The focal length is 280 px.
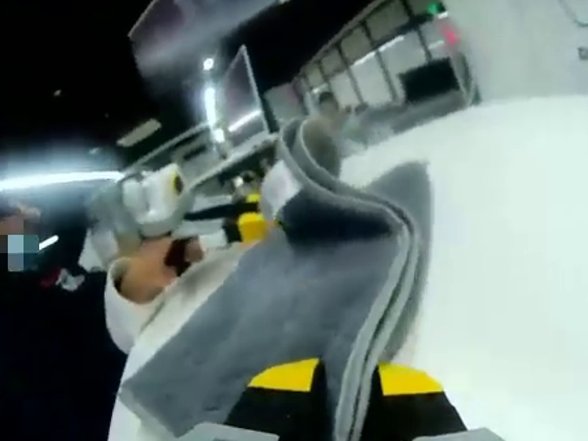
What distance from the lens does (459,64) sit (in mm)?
2001

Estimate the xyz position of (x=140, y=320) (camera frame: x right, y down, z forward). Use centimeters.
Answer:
(-22.1, 13.3, 32.9)

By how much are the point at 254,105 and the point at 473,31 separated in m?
2.466

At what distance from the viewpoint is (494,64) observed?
5.649 feet

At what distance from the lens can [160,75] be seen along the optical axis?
2.485 feet

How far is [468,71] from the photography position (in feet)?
6.415

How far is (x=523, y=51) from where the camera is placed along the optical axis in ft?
4.618

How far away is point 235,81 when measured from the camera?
0.668 meters

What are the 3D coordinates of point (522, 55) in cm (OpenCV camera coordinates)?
(184.2, -148.8, 143.9)

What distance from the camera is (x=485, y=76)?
186.9 centimetres

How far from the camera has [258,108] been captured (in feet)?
2.016

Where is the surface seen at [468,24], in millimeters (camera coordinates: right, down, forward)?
(1478, -1864, 1683)

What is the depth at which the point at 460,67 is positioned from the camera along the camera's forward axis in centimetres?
200.6

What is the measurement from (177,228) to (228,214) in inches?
2.75

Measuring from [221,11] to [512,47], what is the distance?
7.958ft
